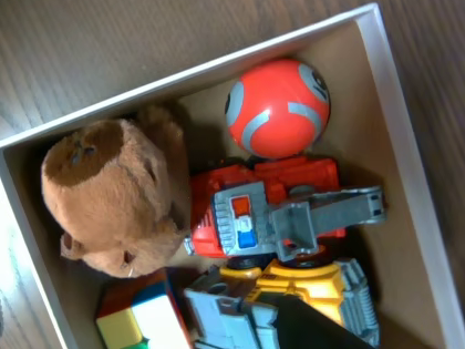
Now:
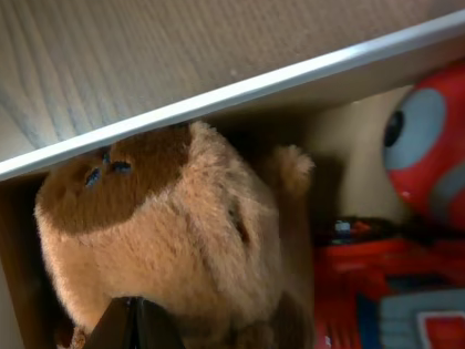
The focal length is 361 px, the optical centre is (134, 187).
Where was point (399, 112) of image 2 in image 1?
[229, 94]
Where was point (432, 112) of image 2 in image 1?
[239, 95]
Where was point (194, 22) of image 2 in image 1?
[115, 33]
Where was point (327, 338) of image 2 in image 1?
[198, 223]
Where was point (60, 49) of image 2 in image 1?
[23, 53]
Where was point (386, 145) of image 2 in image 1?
[225, 113]
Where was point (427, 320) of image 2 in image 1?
[232, 200]
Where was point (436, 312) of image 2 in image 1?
[236, 196]
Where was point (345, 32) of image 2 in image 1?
[211, 40]
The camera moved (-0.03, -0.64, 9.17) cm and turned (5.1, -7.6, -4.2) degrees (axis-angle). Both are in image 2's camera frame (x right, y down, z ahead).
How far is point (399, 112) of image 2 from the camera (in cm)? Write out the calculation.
Same point in image 1: (229, 94)
Lens distortion: small
Corrected for the turn = (229, 94) rotated by (-5.1, 7.6, 4.2) degrees = (286, 133)
Disparity in x = 286 − 399 = -113 px
Pixels from centre = 286 − 134 = 152 px
Depth = (focal length × move right − pixels from centre × move ahead) ÷ disparity = (361 × (-0.03) − 152 × 9.17) ÷ (-113) = (-10.83 − 1393.84) ÷ (-113) = -1404.67 ÷ (-113) = 12.4 cm
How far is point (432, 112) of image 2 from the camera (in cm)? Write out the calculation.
Same point in image 1: (239, 95)
Lens distortion: small
Corrected for the turn = (239, 95) rotated by (-5.1, 7.6, 4.2) degrees = (297, 135)
Disparity in x = 297 − 432 = -135 px
Pixels from centre = 297 − 134 = 163 px
Depth = (focal length × move right − pixels from centre × move ahead) ÷ disparity = (361 × (-0.03) − 163 × 9.17) ÷ (-135) = (-10.83 − 1494.71) ÷ (-135) = -1505.54 ÷ (-135) = 11.2 cm
